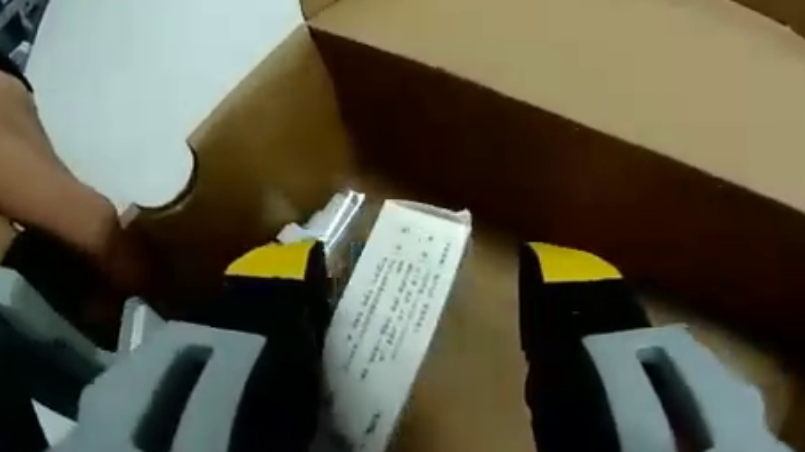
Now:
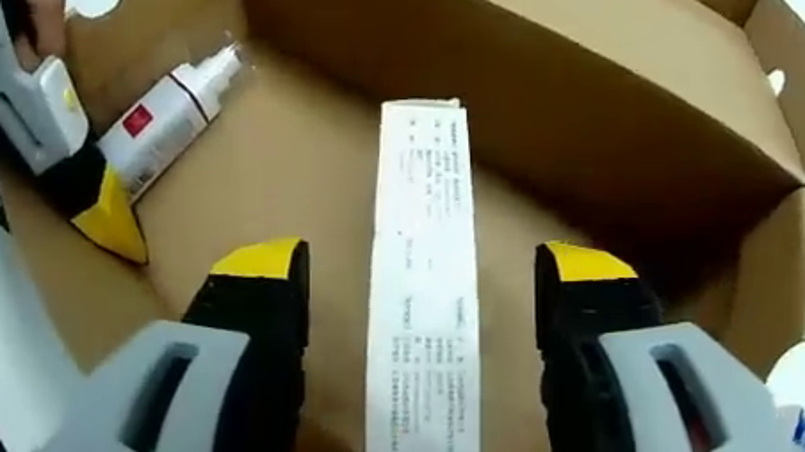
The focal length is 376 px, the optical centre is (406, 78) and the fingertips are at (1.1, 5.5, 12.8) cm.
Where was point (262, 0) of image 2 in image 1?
[371, 124]
